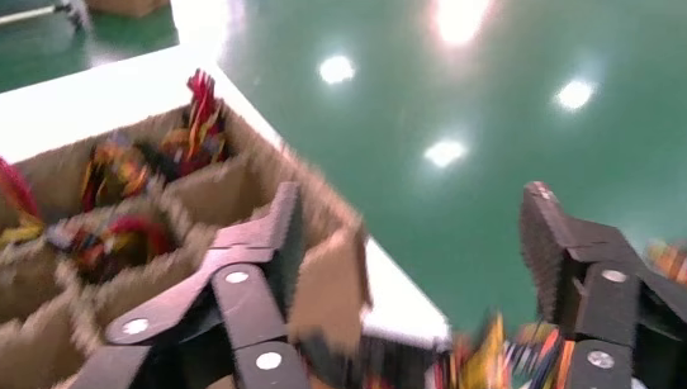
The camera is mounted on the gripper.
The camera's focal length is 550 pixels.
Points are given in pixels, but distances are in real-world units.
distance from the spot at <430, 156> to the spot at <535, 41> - 1.16 m
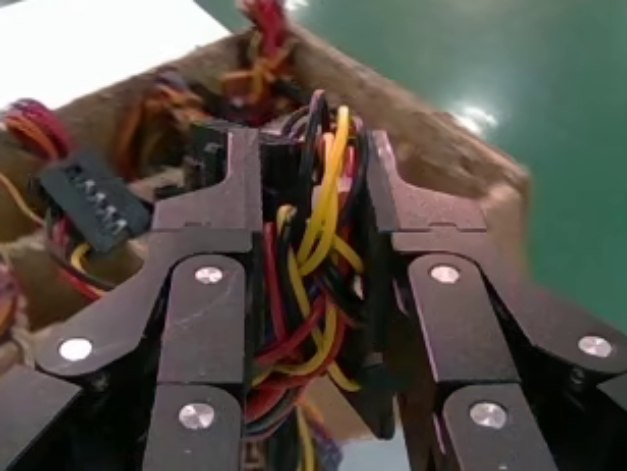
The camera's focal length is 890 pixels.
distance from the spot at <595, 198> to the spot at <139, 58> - 1.32 m
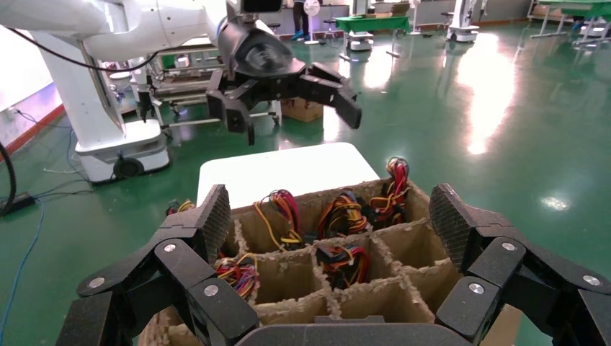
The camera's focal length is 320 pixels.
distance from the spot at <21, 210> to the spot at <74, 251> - 0.78 m
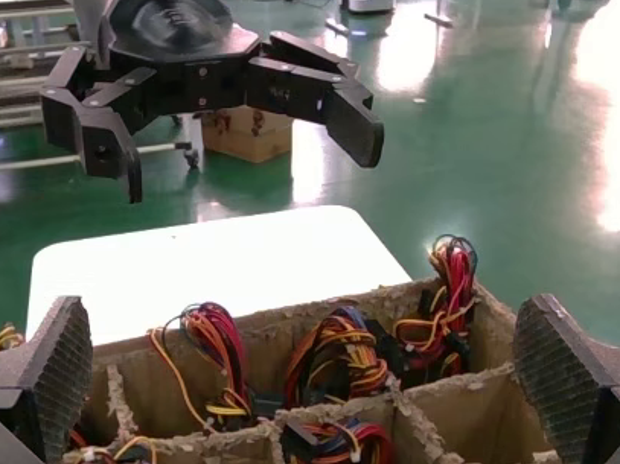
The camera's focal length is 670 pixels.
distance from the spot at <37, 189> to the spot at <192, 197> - 0.77 m
